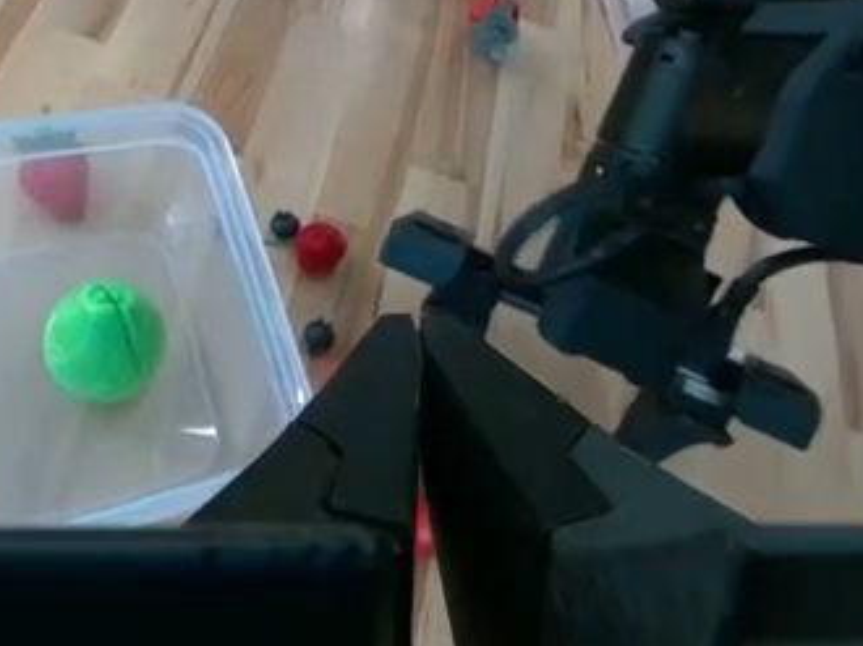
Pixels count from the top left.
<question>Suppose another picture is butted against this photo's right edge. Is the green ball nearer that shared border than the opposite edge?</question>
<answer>no</answer>
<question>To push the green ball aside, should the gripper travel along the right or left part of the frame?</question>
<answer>left</answer>
